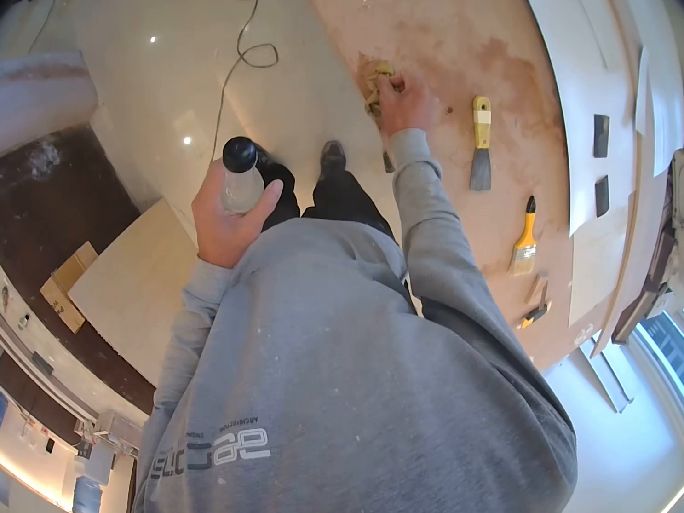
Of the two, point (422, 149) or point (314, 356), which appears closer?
point (314, 356)

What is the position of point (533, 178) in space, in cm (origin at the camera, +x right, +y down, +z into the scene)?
(42.8, -18.4, 51.0)

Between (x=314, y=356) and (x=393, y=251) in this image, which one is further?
(x=393, y=251)

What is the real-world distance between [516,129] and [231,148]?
53.3cm

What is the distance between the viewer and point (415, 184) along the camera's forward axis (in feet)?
1.214

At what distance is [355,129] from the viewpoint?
1165mm

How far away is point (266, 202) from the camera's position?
1.033 ft

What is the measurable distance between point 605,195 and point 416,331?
799 millimetres

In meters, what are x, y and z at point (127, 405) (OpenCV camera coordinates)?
(-0.773, 0.509, 0.680)

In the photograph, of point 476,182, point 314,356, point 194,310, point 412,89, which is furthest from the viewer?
point 476,182

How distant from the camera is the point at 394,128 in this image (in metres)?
0.379

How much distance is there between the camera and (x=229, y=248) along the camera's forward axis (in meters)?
0.311

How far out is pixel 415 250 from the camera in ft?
1.175

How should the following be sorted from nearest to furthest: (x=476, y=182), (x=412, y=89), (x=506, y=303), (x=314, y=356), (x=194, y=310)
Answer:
1. (x=314, y=356)
2. (x=194, y=310)
3. (x=412, y=89)
4. (x=476, y=182)
5. (x=506, y=303)

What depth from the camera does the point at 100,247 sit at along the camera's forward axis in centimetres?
103.1

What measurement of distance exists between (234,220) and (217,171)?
6.0 cm

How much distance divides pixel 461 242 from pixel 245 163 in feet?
0.920

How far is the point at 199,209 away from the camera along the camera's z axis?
0.963 feet

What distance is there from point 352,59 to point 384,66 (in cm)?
5.5

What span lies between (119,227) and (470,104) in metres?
1.568

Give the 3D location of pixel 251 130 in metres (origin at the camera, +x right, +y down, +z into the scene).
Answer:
(-0.399, -0.565, 1.120)

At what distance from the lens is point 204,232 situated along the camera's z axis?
0.994 feet
